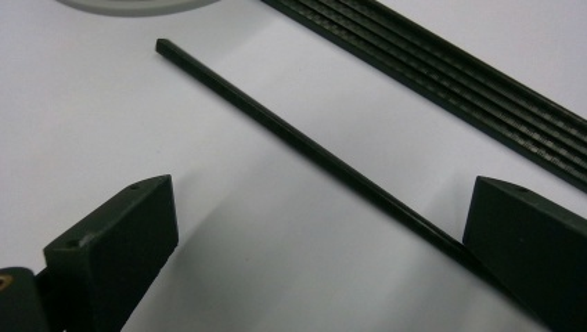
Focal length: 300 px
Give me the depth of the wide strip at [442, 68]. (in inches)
Approximately 4.9 in.

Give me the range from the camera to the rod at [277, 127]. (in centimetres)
Depth: 11.7 cm.

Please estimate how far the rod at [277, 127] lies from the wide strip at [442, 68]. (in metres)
My estimate is 0.073 m.

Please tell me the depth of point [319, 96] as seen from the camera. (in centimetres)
About 12.3 cm.

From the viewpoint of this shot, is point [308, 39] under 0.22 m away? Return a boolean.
true

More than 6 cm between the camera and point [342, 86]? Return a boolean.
true

